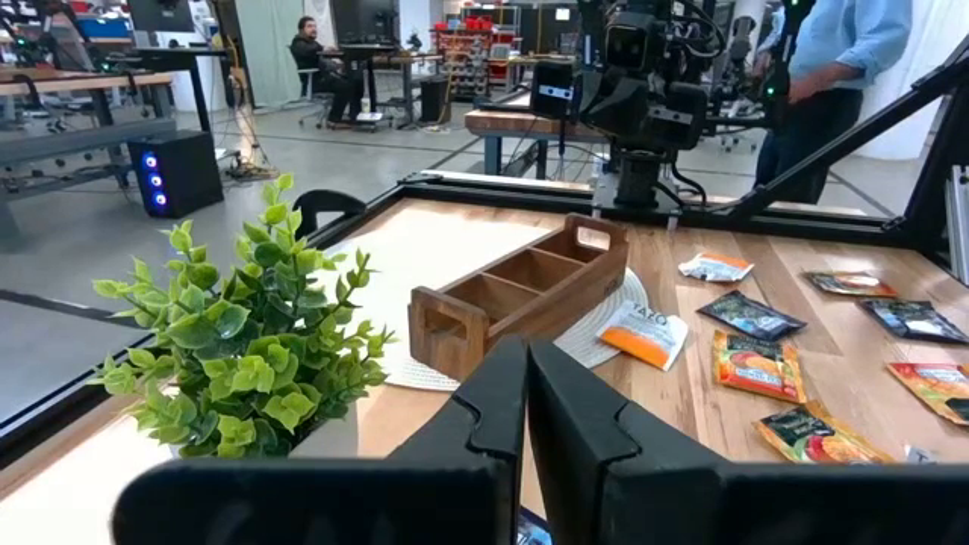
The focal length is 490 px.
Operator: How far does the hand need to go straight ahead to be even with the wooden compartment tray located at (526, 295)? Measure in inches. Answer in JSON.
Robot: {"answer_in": 11.1}
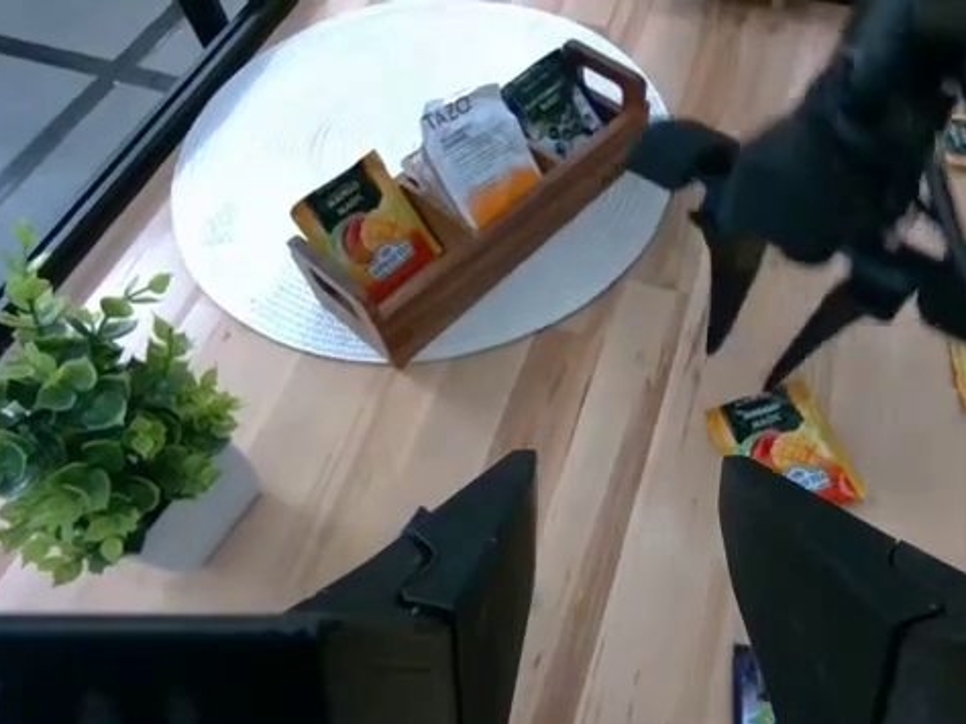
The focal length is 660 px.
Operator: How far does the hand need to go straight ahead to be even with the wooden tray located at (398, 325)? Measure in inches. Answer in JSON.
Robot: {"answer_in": 10.7}
